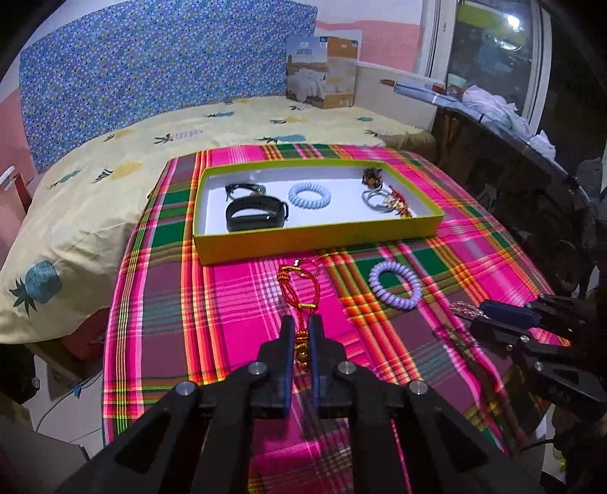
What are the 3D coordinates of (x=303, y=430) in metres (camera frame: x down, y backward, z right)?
(0.105, -0.117, 0.002)

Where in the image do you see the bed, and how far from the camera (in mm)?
[113,160], 572 mm

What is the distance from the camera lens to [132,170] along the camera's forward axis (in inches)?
19.87

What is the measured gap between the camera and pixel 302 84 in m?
1.244

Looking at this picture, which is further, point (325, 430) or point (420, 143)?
point (420, 143)

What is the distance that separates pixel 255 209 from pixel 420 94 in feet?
2.169

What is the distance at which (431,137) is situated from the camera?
1029 mm

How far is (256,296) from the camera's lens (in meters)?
0.185

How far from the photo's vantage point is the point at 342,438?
4.46 inches

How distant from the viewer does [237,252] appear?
7.85 inches

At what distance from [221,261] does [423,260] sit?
0.210 m

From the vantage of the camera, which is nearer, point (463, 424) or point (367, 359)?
point (463, 424)

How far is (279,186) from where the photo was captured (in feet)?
1.017

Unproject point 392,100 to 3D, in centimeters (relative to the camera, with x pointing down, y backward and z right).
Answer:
(-102.5, -114.6, 58.9)

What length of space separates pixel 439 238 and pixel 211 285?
0.274m

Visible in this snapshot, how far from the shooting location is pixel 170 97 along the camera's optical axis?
36.63 inches

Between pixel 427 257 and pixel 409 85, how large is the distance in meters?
0.664

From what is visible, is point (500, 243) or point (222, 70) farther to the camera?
point (222, 70)
